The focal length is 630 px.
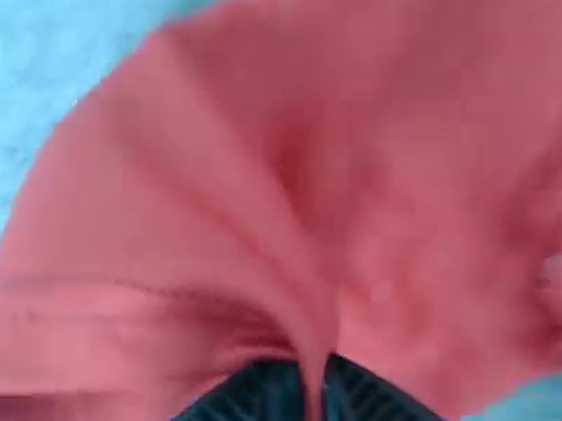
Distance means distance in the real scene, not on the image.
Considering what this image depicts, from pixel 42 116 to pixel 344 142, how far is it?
3.90 inches

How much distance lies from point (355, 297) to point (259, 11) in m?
0.083

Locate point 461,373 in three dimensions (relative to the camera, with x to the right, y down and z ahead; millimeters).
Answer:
(52, 48, 179)

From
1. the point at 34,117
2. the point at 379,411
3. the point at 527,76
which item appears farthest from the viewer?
the point at 34,117

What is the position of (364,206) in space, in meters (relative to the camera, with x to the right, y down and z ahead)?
(0.024, -0.001, 0.181)

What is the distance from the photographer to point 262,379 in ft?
0.388

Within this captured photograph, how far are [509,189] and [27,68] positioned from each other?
0.500ft

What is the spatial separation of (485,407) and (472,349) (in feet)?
0.083

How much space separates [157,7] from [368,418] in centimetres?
14.7

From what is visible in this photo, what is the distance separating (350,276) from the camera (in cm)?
18.1

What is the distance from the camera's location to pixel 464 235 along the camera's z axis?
0.585 ft

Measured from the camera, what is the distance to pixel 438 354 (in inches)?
7.06

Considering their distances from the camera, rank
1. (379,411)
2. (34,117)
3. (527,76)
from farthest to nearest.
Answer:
(34,117) → (527,76) → (379,411)

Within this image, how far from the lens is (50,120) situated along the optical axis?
21.4cm

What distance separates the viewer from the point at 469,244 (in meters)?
0.178

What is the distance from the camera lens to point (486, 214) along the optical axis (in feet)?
0.582

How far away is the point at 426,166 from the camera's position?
178mm

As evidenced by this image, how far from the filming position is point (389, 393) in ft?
0.360

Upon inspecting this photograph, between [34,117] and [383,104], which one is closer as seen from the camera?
[383,104]

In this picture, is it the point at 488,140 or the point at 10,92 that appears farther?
the point at 10,92

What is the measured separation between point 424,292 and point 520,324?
3.0 centimetres

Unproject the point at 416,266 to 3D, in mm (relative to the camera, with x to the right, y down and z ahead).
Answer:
(39, 16, 180)
